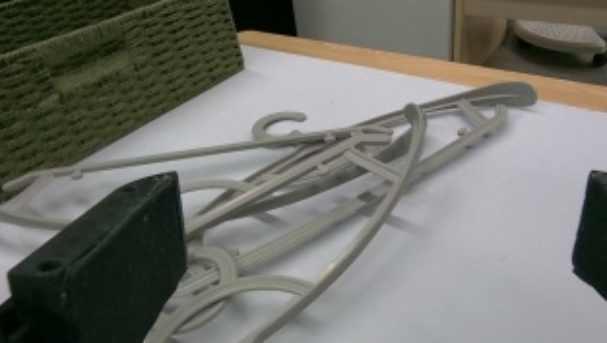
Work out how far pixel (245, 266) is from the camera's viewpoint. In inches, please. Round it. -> 12 inches
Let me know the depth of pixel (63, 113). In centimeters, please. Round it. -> 43 centimeters
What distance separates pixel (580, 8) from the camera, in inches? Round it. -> 47 inches
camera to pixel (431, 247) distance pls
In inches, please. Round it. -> 11 inches
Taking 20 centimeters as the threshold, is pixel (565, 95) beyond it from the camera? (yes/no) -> yes
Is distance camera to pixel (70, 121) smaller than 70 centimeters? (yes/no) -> yes
